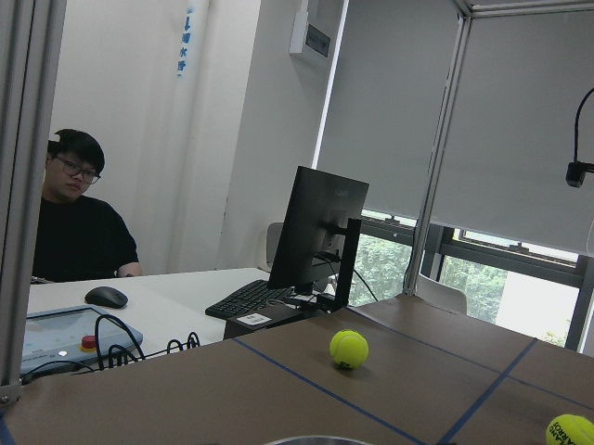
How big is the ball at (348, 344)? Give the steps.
Actual size ≈ 6.7 cm
Edges: (348, 329), (348, 368)
Size in the image = 368 - 329 = 39 px
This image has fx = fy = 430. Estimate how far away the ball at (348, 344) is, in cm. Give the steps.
Depth = focal length · actual size / size in the image = 430 · 6.7 / 39 = 73.9 cm
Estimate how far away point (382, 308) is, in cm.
120.6
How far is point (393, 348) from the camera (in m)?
0.920
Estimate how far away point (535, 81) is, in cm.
235.0
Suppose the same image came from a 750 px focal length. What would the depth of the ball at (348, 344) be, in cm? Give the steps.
Depth = focal length · actual size / size in the image = 750 · 6.7 / 39 = 128.8 cm
